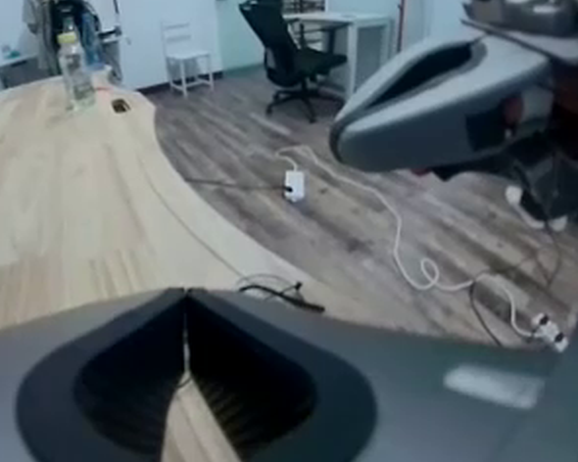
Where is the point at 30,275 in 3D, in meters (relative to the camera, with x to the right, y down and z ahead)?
(-0.205, 0.051, 0.189)

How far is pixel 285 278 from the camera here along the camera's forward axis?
0.230 metres

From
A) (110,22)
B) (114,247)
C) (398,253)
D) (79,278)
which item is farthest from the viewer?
(110,22)

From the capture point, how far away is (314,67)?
208.6 centimetres

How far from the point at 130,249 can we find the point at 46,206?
136 mm

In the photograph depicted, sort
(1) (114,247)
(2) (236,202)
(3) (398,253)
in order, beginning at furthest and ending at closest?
1. (2) (236,202)
2. (3) (398,253)
3. (1) (114,247)

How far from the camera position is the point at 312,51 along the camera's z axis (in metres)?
2.299

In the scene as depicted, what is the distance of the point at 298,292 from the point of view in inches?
8.72

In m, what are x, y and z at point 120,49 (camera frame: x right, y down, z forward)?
(-1.693, -1.893, 2.351)

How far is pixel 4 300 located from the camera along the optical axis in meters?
0.167

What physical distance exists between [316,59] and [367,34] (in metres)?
0.682

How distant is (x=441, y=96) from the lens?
0.406ft

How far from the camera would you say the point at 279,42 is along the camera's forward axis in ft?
6.199

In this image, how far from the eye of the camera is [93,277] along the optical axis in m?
0.203

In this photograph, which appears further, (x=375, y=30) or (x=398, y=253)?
(x=375, y=30)

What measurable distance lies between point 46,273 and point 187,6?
3566 mm

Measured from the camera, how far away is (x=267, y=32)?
1.875 meters

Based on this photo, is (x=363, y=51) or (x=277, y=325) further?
(x=363, y=51)

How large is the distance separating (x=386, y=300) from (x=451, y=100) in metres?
1.168

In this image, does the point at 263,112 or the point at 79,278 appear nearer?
the point at 79,278

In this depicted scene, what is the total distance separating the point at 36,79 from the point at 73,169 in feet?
8.437

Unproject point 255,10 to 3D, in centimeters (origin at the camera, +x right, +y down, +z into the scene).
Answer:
(-13.9, -157.4, 177.9)

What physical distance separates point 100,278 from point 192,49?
3.563m
